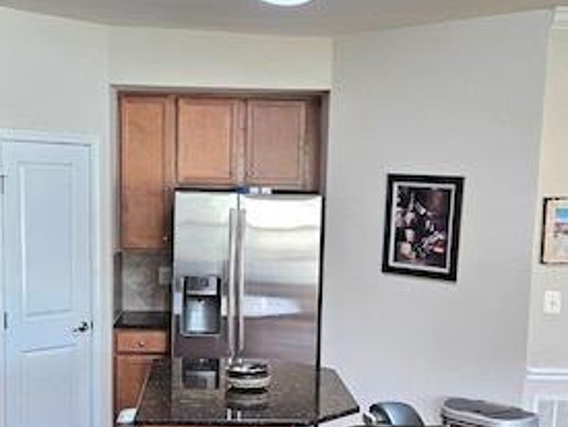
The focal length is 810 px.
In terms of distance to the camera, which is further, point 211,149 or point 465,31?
point 211,149

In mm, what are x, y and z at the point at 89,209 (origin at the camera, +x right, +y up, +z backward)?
(-1103, 19, -4586)

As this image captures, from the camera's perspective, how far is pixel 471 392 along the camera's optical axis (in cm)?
425

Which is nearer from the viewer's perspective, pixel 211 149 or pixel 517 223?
pixel 517 223

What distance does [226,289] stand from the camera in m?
4.64

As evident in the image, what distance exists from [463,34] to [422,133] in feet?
1.76

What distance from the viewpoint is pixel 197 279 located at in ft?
15.3

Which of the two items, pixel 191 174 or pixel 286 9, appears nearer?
pixel 286 9

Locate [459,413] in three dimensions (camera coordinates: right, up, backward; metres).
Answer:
(0.84, -0.97, -3.89)

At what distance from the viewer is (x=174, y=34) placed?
4.78 metres

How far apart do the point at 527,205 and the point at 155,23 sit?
7.28 feet

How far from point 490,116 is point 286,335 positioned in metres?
1.65

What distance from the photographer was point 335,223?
4.85 metres

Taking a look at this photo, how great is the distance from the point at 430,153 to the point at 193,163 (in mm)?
1485

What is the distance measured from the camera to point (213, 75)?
4858mm

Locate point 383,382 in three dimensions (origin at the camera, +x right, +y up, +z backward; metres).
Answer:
(0.56, -0.97, -4.61)

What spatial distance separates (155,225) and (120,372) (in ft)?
3.06

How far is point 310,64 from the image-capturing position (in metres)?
4.88

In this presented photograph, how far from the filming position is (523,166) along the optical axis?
4095mm

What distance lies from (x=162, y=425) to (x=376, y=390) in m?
2.20

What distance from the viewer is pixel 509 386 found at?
162 inches
